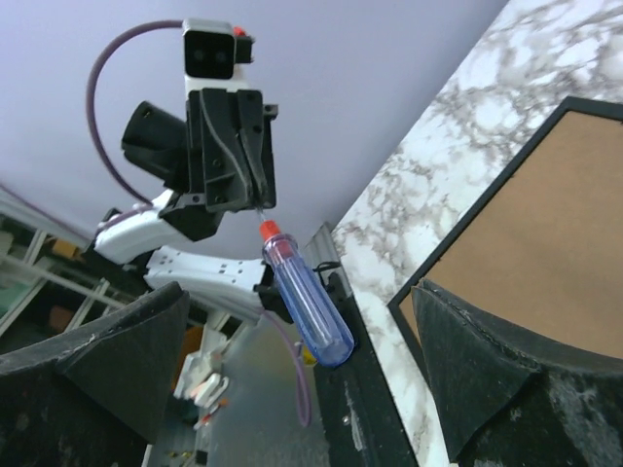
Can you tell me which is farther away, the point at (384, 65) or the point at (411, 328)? the point at (384, 65)
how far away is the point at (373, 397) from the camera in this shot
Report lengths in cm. 48.6 cm
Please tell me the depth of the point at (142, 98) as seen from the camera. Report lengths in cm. 70.3 cm
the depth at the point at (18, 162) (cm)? 73.0 cm
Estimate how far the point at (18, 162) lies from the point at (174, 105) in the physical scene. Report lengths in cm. 32.9 cm
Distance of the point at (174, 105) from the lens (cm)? 71.5 cm
